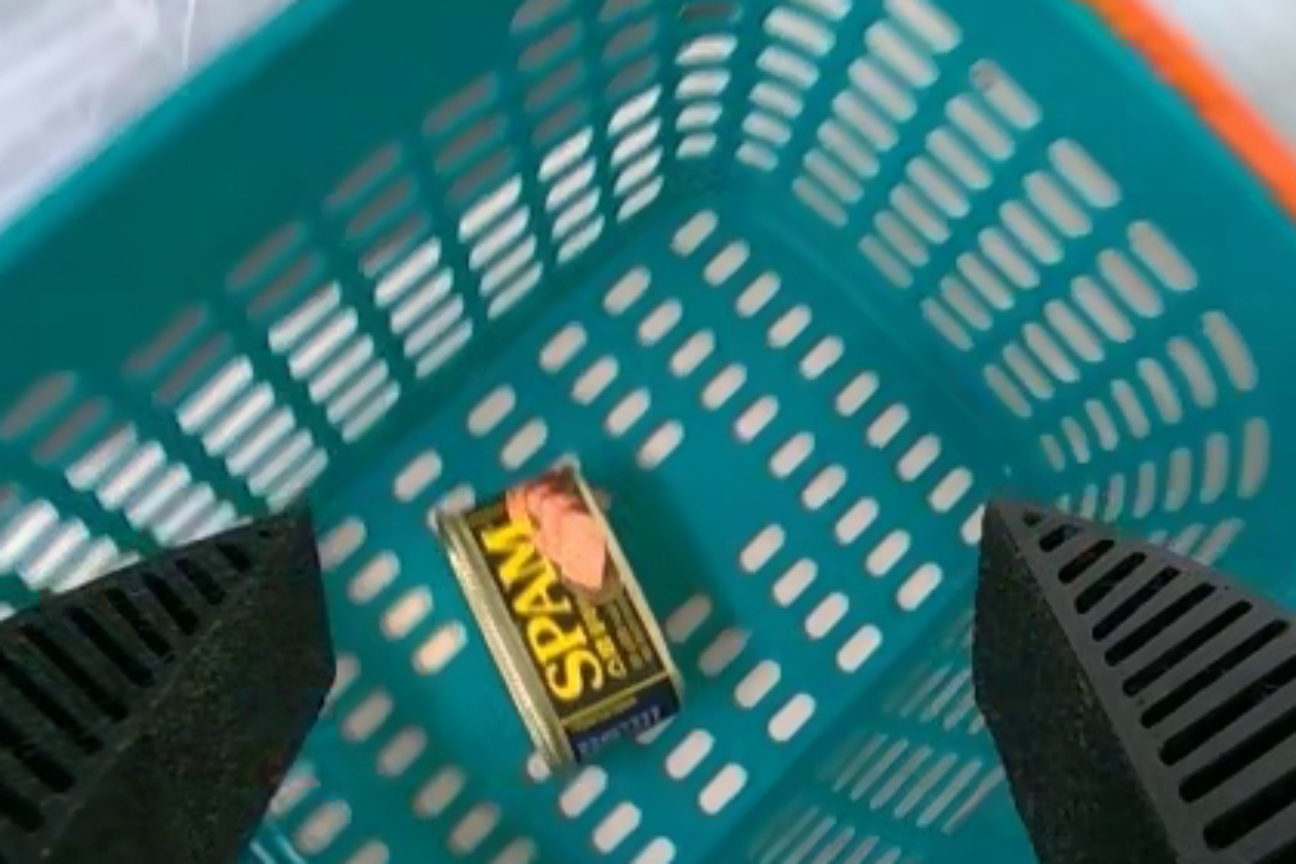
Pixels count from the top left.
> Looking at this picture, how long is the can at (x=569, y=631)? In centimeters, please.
Best guess, 9.0 centimeters.
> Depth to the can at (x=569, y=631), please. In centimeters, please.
I'd estimate 39.5 centimeters.
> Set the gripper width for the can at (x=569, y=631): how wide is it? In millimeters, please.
About 53 millimeters.
